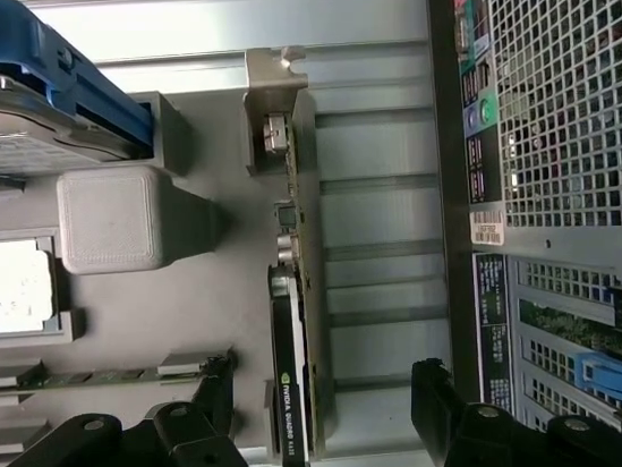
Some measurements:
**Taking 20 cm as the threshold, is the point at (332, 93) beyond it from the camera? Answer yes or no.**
yes

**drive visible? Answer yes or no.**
yes

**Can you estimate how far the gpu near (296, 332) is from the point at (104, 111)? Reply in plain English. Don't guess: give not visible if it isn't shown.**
From the point at (104, 111) to the gpu near (296, 332) it is 11.4 cm.

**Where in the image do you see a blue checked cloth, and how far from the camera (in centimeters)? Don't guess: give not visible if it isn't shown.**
not visible

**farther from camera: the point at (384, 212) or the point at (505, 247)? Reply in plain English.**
In terms of distance to the camera, between the point at (384, 212) and the point at (505, 247) the larger belongs to the point at (384, 212).

